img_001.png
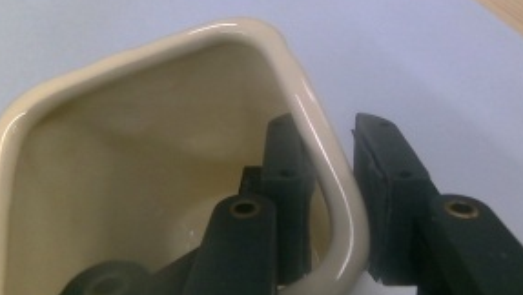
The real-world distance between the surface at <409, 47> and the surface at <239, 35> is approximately 15.9 cm.
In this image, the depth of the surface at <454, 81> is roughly 20.4 cm.
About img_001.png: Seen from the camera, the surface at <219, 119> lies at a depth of 13.8 cm.
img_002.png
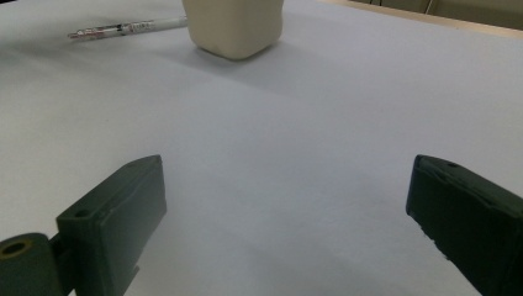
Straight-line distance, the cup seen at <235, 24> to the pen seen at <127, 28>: 17.1 cm.
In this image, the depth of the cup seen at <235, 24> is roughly 23.4 cm.
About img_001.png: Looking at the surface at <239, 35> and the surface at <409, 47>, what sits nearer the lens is the surface at <239, 35>.
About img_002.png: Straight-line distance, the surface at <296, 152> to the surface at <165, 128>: 9.7 cm.
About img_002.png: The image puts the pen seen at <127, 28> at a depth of 32.5 cm.
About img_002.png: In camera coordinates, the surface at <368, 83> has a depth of 23.6 cm.
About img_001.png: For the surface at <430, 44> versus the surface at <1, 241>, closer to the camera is the surface at <1, 241>.
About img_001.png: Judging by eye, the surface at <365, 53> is 22.0 cm from the camera.
